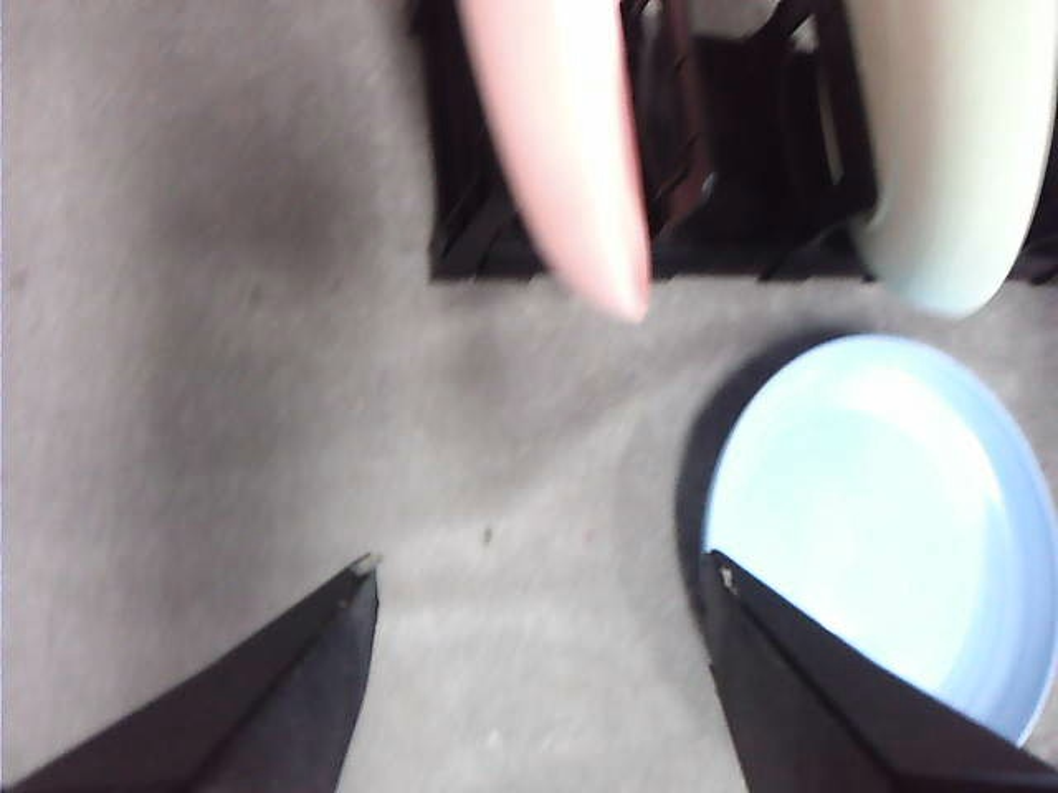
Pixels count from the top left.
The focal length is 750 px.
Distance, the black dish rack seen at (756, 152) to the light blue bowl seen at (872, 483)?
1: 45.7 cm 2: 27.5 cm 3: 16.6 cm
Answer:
3
